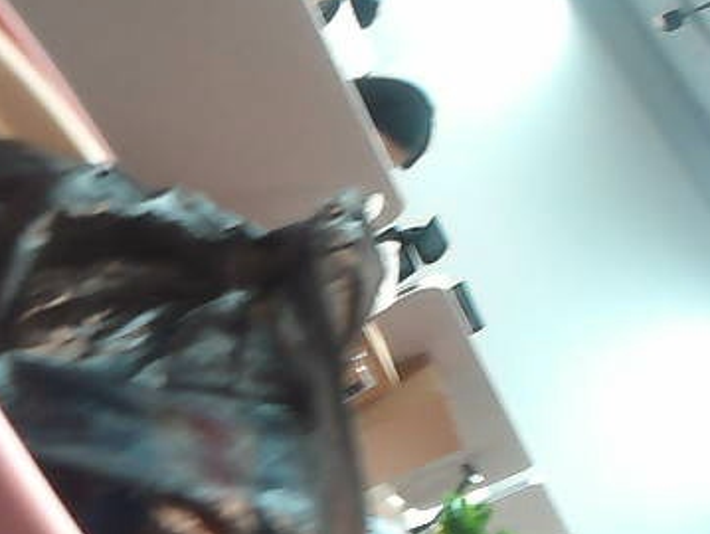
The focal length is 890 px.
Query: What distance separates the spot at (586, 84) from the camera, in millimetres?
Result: 5901 millimetres
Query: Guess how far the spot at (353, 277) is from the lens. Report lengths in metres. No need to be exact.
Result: 0.28 metres
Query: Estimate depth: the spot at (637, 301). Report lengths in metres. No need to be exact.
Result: 5.23 metres
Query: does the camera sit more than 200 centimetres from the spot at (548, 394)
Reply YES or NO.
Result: YES
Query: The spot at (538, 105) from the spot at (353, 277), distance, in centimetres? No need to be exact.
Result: 583 centimetres
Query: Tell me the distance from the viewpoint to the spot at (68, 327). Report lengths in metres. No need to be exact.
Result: 0.18 metres
